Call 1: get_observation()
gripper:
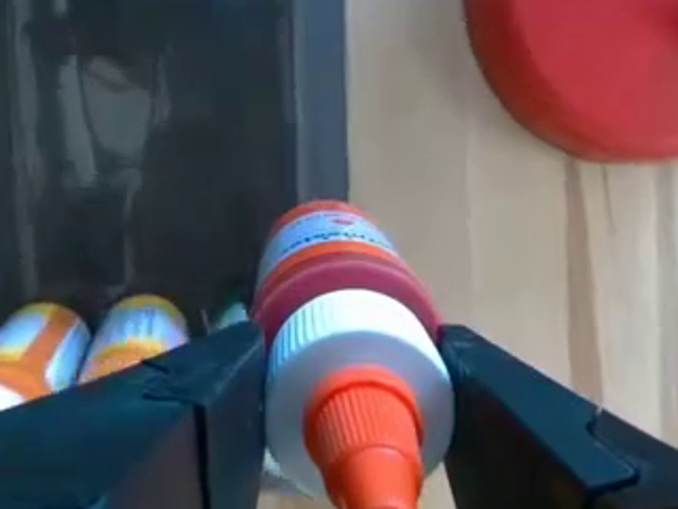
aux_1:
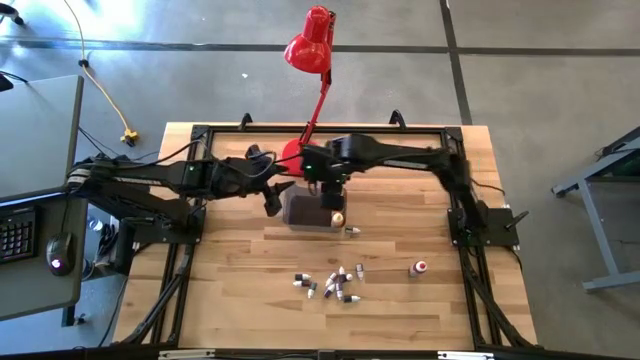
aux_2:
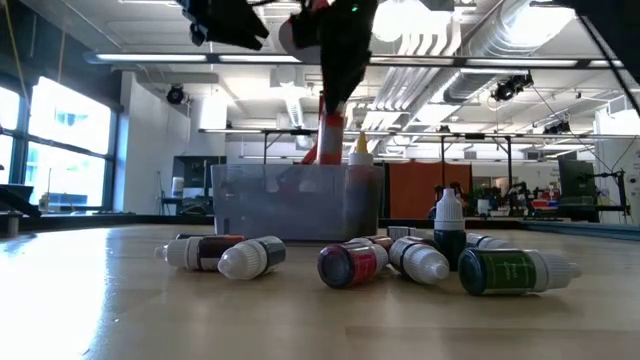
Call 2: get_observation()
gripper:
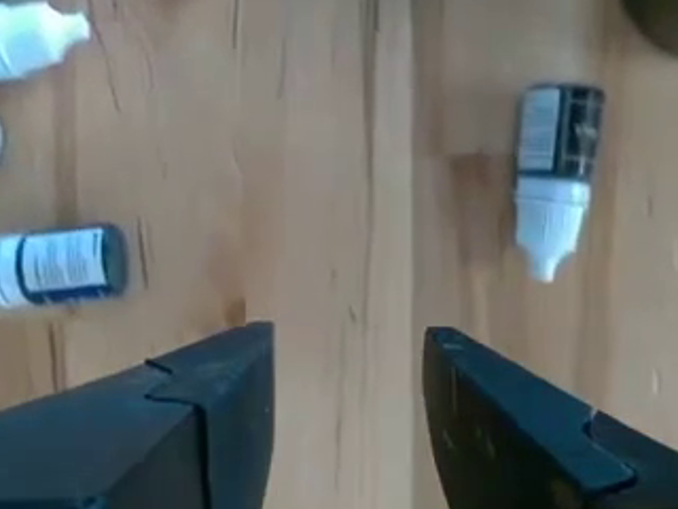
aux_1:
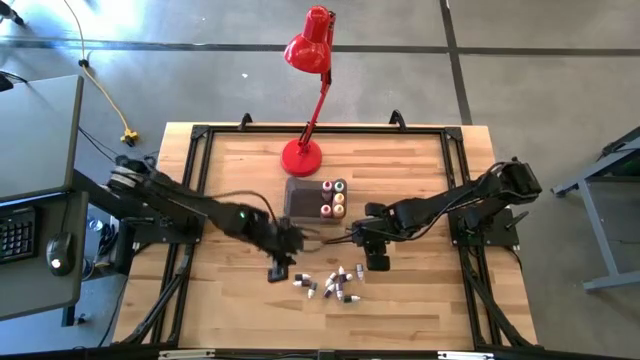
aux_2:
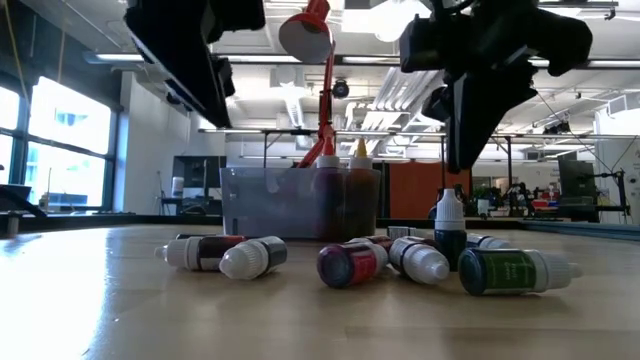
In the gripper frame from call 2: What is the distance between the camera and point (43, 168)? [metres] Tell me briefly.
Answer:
Roughly 0.175 metres from the viewpoint.
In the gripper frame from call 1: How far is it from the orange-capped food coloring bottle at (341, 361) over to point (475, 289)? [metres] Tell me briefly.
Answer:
Approximately 0.213 metres.
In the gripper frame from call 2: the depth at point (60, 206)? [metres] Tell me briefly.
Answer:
0.176 metres or so.
